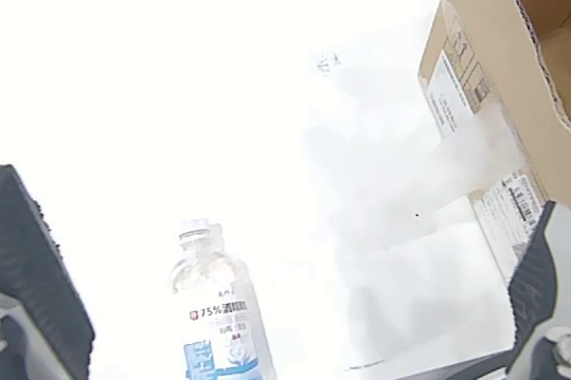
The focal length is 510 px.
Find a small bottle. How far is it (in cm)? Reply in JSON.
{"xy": [211, 287], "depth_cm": 44.6}
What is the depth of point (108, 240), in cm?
46.9
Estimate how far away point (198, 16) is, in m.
0.497
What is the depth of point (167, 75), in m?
0.490
